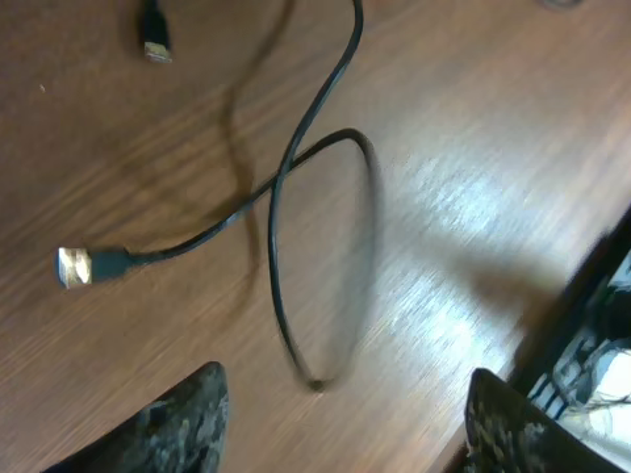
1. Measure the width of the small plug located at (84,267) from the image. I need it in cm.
1.8
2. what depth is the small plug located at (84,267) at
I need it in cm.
23.7
